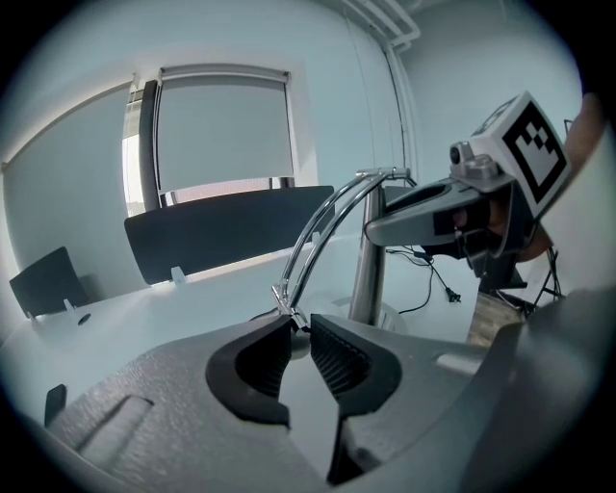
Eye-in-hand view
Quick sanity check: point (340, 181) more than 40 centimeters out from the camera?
Yes.
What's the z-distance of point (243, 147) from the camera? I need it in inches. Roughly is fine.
Its depth is about 25 inches.
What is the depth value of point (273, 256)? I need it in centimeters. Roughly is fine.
Maybe 58 centimeters.
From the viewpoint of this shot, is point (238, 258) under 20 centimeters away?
No.
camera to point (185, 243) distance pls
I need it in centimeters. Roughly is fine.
About 39 centimeters from the camera.
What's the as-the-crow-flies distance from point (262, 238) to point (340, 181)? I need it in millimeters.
Somewhere around 539 millimeters.
